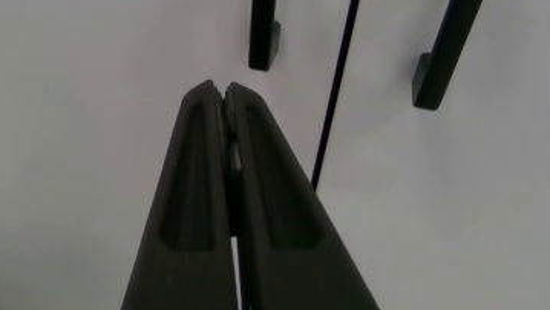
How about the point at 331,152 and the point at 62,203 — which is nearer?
the point at 331,152

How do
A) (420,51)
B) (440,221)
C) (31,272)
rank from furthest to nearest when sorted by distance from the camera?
(31,272), (440,221), (420,51)

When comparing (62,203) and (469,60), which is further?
(62,203)

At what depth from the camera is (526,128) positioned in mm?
248

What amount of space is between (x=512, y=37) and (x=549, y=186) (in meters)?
0.091

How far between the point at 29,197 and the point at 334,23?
11.61 inches

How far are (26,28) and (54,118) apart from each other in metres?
0.071

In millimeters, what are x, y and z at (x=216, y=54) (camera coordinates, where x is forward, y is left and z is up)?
(249, 30, 51)

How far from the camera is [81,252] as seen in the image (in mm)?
440

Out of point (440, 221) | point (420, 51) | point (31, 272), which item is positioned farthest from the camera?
point (31, 272)

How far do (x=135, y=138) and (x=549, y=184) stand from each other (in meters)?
0.224

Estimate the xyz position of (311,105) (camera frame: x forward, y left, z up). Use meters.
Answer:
(0.258, -0.017, 0.025)

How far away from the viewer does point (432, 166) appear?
273 millimetres

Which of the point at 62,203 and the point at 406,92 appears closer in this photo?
the point at 406,92

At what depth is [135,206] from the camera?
1.209 ft

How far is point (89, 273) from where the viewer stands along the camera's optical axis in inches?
18.42

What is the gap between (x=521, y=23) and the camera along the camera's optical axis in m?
0.211

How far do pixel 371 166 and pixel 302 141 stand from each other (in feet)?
0.127

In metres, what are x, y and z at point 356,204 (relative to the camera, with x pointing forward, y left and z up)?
(0.307, -0.045, -0.028)

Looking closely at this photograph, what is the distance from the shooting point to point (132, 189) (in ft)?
1.153

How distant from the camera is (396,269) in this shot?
34.5 centimetres

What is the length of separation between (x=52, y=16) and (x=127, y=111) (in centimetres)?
7.2

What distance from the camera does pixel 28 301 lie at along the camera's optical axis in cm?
55.9
